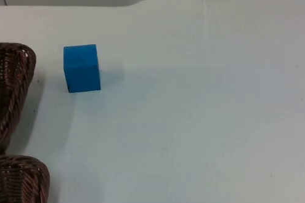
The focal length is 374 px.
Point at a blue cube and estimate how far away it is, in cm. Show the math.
Pixel: (82, 68)
Endpoints: (78, 46), (84, 91)
Size in the image = sqrt((84 - 78)^2 + (91 - 46)^2) = 45 px
True size ≈ 6.7 cm
Distance = focal length * true size / size in the image = 374 * 6.7 / 45 = 55.7 cm
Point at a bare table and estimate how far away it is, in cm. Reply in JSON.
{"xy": [217, 139], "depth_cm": 50.1}
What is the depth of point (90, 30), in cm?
67.7
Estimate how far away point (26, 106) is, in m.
0.555
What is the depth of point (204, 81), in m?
0.579
